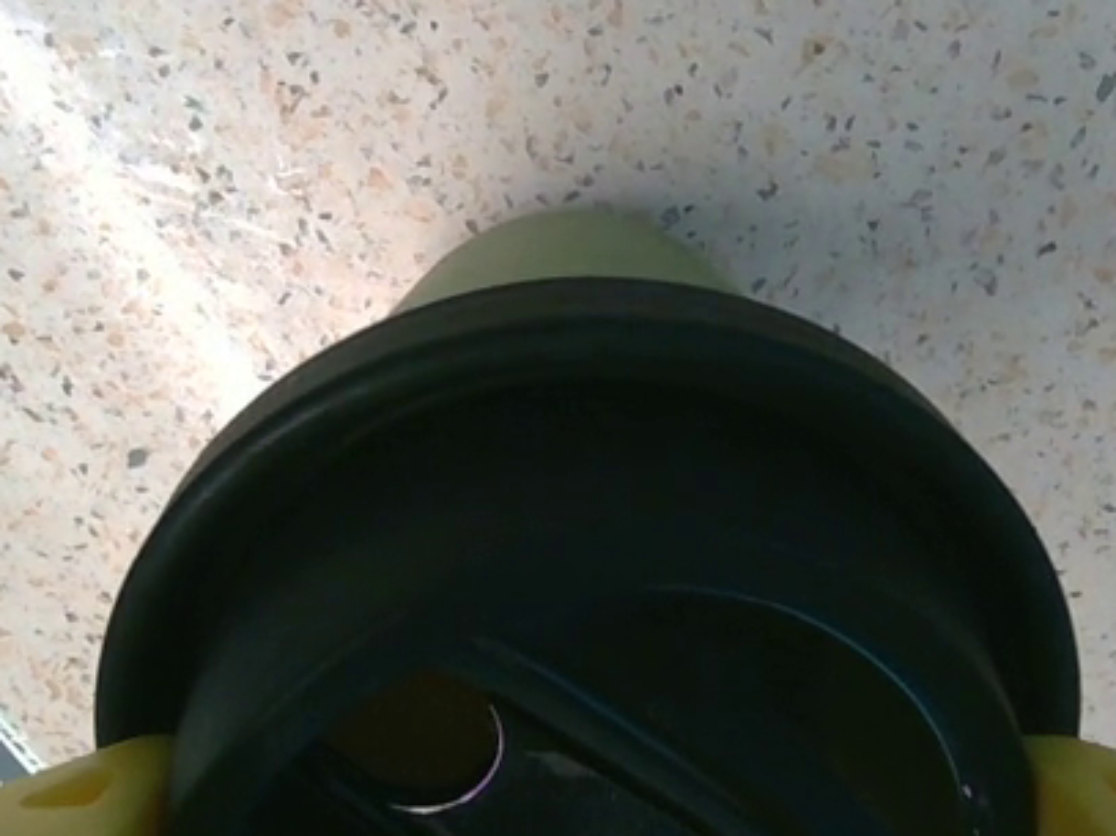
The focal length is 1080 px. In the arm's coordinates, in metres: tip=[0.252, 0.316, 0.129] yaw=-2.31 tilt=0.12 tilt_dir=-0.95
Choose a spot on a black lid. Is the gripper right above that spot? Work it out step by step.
Black lid: at (588, 634)
Going straight down, the gripper lands at: (606, 793)
Error right in the image: about -0.001 m
Error up in the image: about 0.019 m
Image right, in the arm's axes = (cos(yaw), sin(yaw)) = (cos(-2.31), sin(-2.31)) = (-0.674, -0.739)
Image up, in the arm's axes = (-sin(yaw), cos(yaw)) = (0.739, -0.674)
Move = error right * image right + error up * image up = -0.001 * (-0.674, -0.739) + 0.019 * (0.739, -0.674) = (0.015, -0.012) m
Goal = tip + move = (0.252, 0.316) + (0.015, -0.012) = (0.267, 0.304) m
Distance to move = sqrt(0.015^2 + (-0.012)^2) = 0.019 m
Lined up (within 0.02 m)? 0.019 < 0.02, so yes
